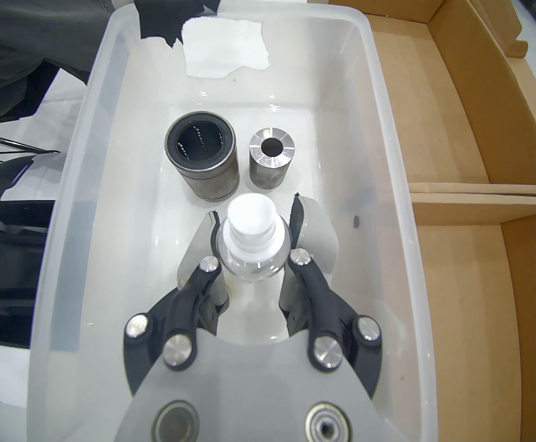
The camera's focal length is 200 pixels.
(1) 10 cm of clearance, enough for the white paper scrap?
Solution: yes
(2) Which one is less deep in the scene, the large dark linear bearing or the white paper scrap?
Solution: the large dark linear bearing
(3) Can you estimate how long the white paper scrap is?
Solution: 7.1 cm
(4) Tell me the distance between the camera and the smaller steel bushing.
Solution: 17.9 cm
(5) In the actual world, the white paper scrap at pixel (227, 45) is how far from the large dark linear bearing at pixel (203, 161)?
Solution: 11.5 cm
